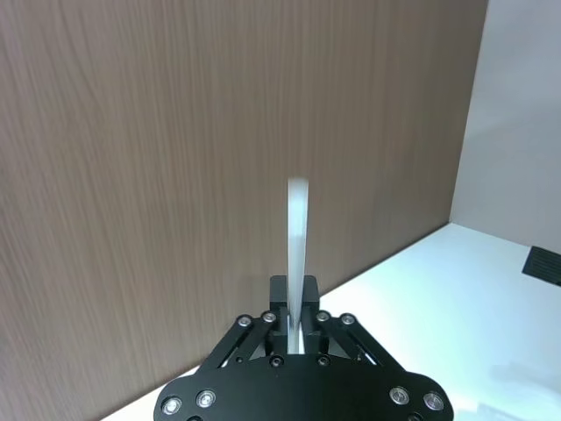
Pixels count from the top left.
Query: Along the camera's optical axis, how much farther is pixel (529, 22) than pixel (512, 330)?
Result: ~7.5 cm
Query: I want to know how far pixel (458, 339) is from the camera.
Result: ~46.5 cm
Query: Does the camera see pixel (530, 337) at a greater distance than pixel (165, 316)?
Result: yes
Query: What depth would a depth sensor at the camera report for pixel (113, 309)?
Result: ~31.7 cm
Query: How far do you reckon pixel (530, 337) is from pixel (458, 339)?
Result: ~11.9 cm
